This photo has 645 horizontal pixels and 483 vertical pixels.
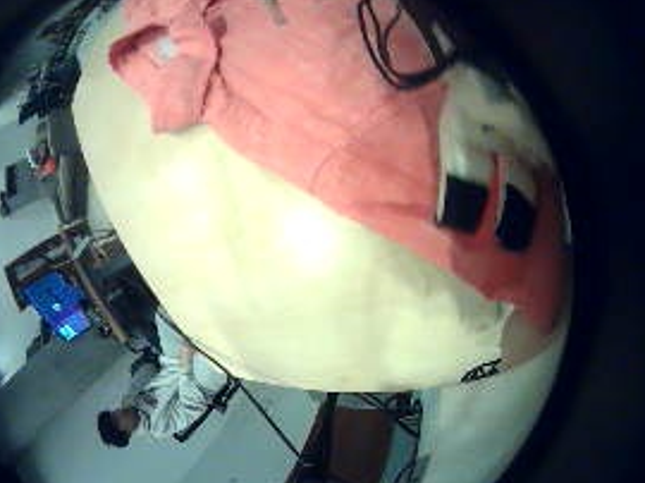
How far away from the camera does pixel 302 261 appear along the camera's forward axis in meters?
0.132

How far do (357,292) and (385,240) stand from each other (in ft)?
0.143

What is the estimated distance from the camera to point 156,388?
0.468 metres

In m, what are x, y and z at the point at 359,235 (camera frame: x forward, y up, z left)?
(0.119, 0.004, -0.023)

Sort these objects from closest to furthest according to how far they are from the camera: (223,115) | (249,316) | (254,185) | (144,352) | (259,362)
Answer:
(223,115) → (254,185) → (249,316) → (259,362) → (144,352)

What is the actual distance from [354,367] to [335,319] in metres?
0.069

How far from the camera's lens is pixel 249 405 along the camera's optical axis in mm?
1186

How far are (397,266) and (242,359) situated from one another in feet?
0.810

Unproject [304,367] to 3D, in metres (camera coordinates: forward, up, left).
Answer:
(0.182, -0.146, 0.011)

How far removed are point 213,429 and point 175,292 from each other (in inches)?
75.24

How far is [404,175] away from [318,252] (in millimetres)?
71

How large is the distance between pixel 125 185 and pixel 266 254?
0.725 feet

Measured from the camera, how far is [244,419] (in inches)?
40.36

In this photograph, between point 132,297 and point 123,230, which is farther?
point 132,297

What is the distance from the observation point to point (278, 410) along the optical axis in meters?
1.137

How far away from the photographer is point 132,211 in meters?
0.149

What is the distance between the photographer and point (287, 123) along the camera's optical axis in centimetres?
9.2

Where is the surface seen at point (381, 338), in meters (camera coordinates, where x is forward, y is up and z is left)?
(0.144, -0.078, -0.055)

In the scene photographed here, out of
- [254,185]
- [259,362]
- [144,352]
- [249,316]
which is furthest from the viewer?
[144,352]

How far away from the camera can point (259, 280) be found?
0.484 ft

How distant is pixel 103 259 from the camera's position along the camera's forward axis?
1135 mm

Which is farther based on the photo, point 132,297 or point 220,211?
point 132,297

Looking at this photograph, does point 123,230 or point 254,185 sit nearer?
point 254,185
